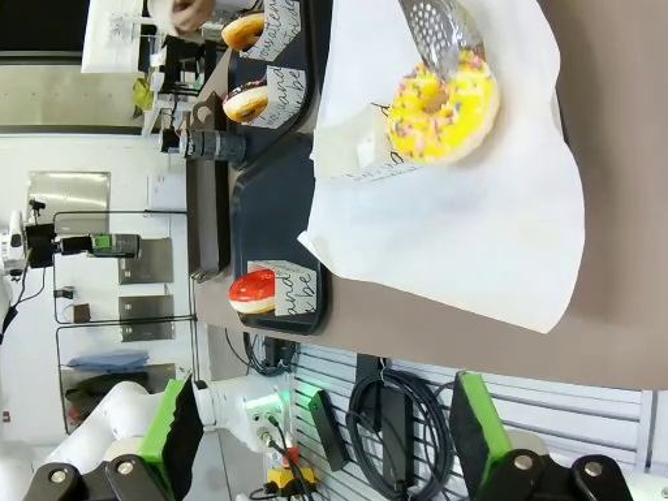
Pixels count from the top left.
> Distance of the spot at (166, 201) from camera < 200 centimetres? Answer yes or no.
No
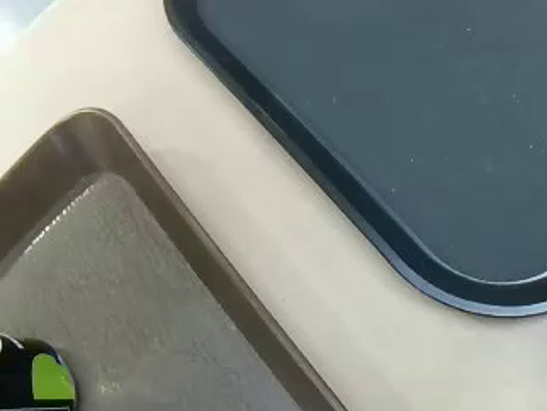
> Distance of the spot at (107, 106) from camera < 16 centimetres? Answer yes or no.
No
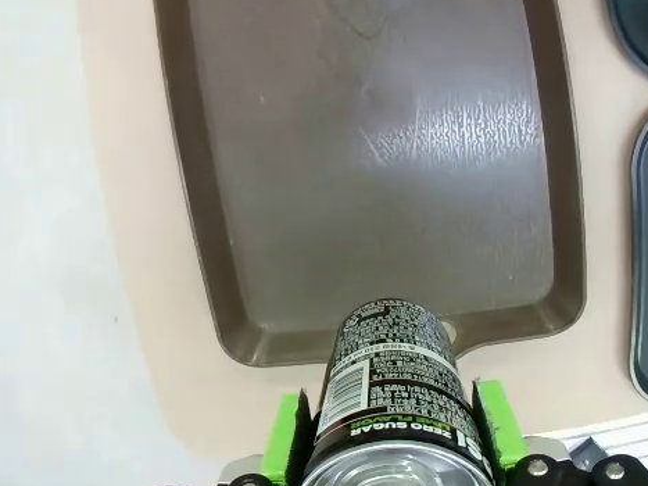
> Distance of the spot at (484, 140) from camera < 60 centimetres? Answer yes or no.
Yes
